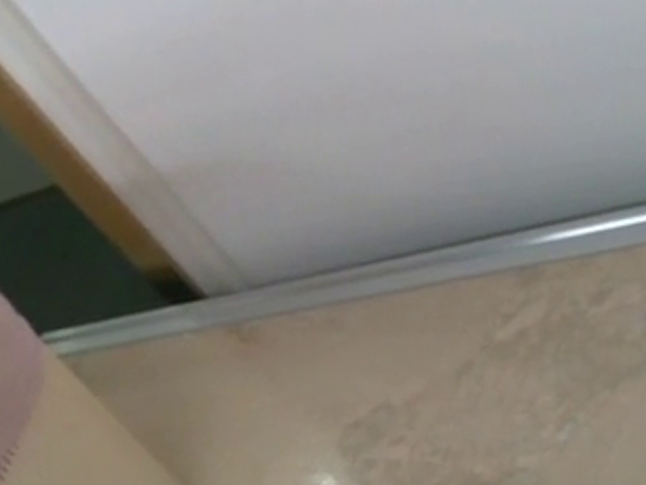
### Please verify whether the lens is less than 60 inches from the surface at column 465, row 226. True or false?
true

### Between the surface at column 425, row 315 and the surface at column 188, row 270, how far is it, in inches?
13.3 inches or so.

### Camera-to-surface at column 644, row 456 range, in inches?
Depth: 21.0 inches.

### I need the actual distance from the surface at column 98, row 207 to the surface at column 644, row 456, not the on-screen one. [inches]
approx 23.7 inches

